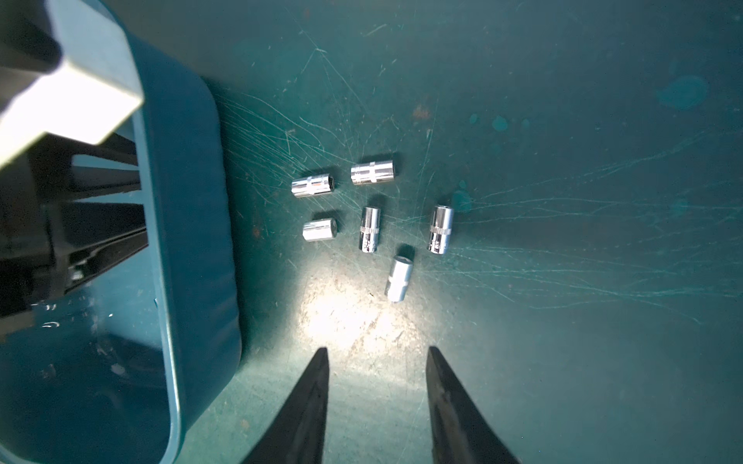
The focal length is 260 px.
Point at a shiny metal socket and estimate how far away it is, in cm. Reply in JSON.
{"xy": [442, 219], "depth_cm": 15.1}
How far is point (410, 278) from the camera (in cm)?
16.8
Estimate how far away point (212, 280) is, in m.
0.154
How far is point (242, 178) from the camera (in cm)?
18.5
